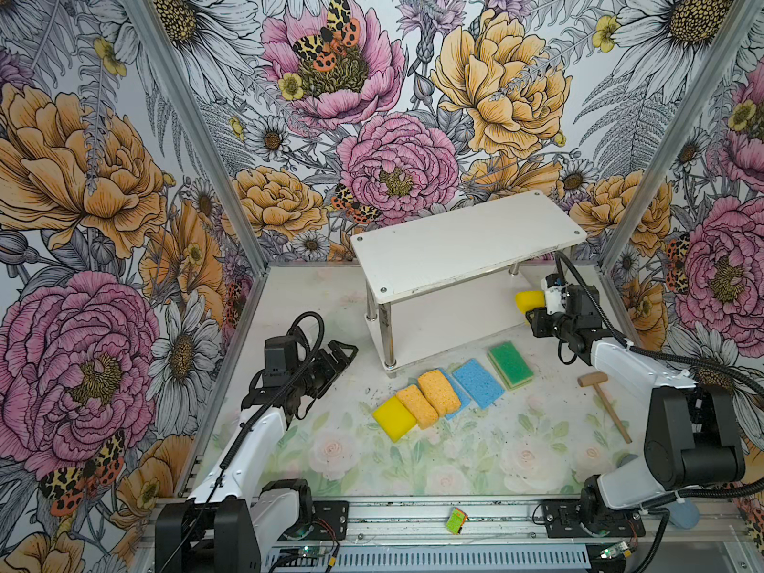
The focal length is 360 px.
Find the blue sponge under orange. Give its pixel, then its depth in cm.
(463, 395), 92.2 cm
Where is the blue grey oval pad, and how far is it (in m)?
(685, 515), 0.747 m
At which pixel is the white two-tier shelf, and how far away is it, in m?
(435, 285), 0.726 m
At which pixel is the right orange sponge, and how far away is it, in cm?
(438, 392), 89.6 cm
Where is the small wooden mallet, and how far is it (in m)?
(589, 379), 0.953 m
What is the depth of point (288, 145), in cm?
97.1
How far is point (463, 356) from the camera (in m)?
1.014
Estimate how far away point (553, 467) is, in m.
0.830
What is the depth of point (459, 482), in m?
0.805
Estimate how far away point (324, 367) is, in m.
0.759
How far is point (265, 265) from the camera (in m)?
1.275
